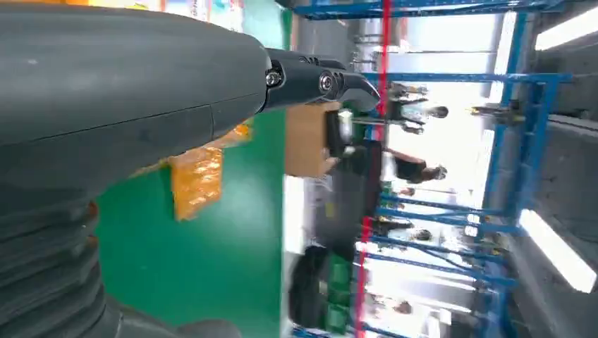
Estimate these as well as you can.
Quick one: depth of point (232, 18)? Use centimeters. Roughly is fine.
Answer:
55
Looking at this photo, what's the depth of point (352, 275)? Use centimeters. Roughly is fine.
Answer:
288
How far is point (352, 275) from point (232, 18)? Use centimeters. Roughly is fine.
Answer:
272
